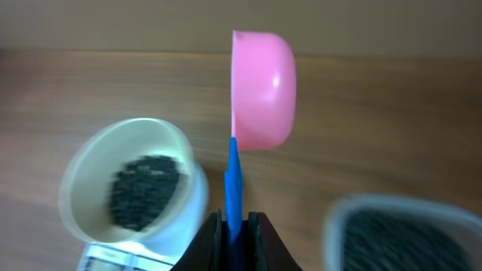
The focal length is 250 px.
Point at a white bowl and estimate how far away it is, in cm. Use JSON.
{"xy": [136, 138], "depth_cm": 36.3}
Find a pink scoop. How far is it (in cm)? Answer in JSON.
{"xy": [263, 74], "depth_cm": 12.7}
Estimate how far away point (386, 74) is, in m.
0.431
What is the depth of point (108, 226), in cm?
32.1
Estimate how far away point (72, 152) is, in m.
0.469
